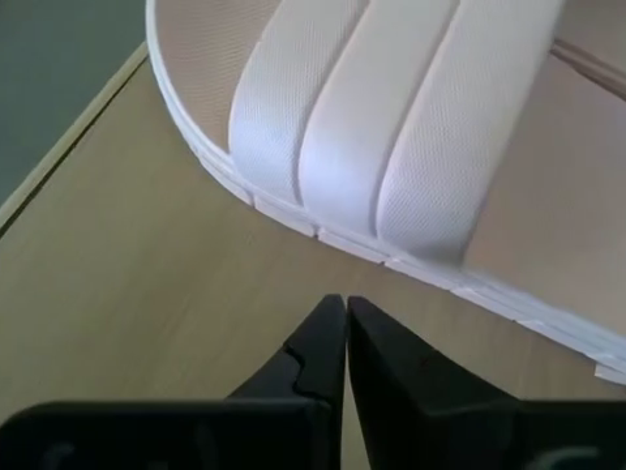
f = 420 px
1. What depth would a depth sensor at the camera report for the spot at 76,364 (cm)? Roughly is fine.
14 cm
2. What's the range from the camera to the spot at 145,384 (cm)? Roughly is fine.
14 cm
3. distance camera the spot at 37,260
(Unit: cm) Roughly is fine.
14 cm
